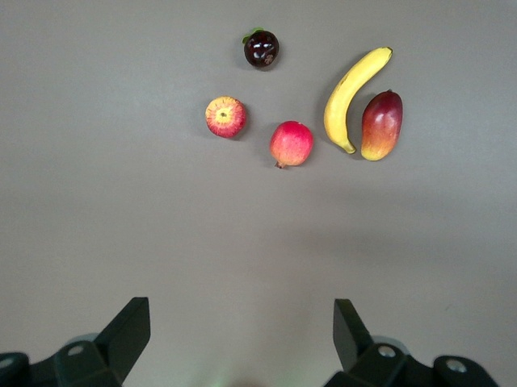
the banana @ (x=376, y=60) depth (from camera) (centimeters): 53
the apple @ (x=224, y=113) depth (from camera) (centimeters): 54
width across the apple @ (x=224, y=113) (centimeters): 7
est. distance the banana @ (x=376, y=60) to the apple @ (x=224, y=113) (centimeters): 27
